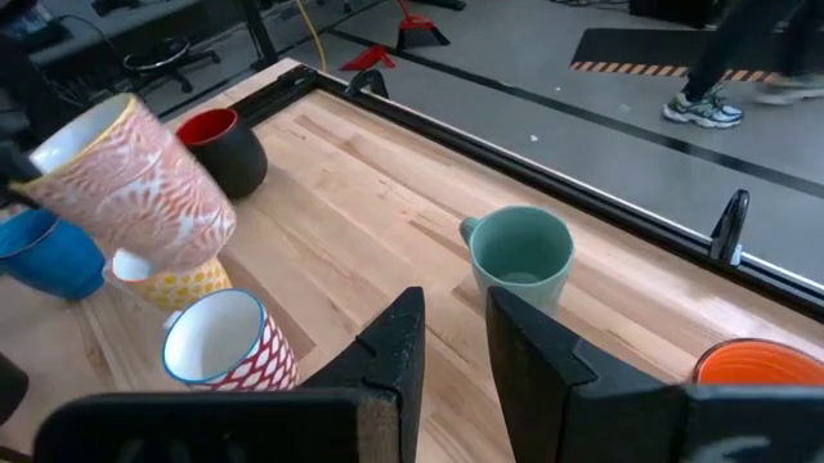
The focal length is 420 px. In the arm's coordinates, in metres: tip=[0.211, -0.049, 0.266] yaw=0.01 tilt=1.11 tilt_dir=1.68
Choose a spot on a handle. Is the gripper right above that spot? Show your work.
Handle: at (473, 223)
Where the gripper would land: below the image
Error right in the image: about 0.001 m
Error up in the image: about 0.228 m
Image right, in the arm's axes = (cos(yaw), sin(yaw)) = (cos(0.01), sin(0.01)) = (1.000, 0.010)
Image up, in the arm's axes = (-sin(yaw), cos(yaw)) = (-0.010, 1.000)
Move = error right * image right + error up * image up = 0.001 * (1.000, 0.010) + 0.228 * (-0.010, 1.000) = (-0.001, 0.228) m
Goal = tip + move = (0.211, -0.049) + (-0.001, 0.228) = (0.210, 0.179) m
Distance to move = sqrt((-0.001)^2 + 0.228^2) = 0.228 m
Lined up (within 0.02 m)? 0.228 >= 0.02, so no
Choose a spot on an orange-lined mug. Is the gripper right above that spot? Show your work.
Orange-lined mug: at (742, 360)
Where the gripper would land: below the image
Error right in the image: about 0.165 m
Error up in the image: about 0.061 m
Image right, in the arm's axes = (cos(yaw), sin(yaw)) = (cos(0.01), sin(0.01)) = (1.000, 0.010)
Image up, in the arm's axes = (-sin(yaw), cos(yaw)) = (-0.010, 1.000)
Move = error right * image right + error up * image up = 0.165 * (1.000, 0.010) + 0.061 * (-0.010, 1.000) = (0.164, 0.063) m
Goal = tip + move = (0.211, -0.049) + (0.164, 0.063) = (0.375, 0.014) m
Distance to move = sqrt(0.164^2 + 0.063^2) = 0.176 m
Lined up (within 0.02 m)? 0.176 >= 0.02, so no
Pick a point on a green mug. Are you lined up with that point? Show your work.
Green mug: at (519, 238)
Where the gripper would land: below the image
Error right in the image: about 0.044 m
Error up in the image: about 0.211 m
Image right, in the arm's axes = (cos(yaw), sin(yaw)) = (cos(0.01), sin(0.01)) = (1.000, 0.010)
Image up, in the arm's axes = (-sin(yaw), cos(yaw)) = (-0.010, 1.000)
Move = error right * image right + error up * image up = 0.044 * (1.000, 0.010) + 0.211 * (-0.010, 1.000) = (0.042, 0.211) m
Goal = tip + move = (0.211, -0.049) + (0.042, 0.211) = (0.253, 0.162) m
Distance to move = sqrt(0.042^2 + 0.211^2) = 0.215 m
Lined up (within 0.02 m)? 0.215 >= 0.02, so no
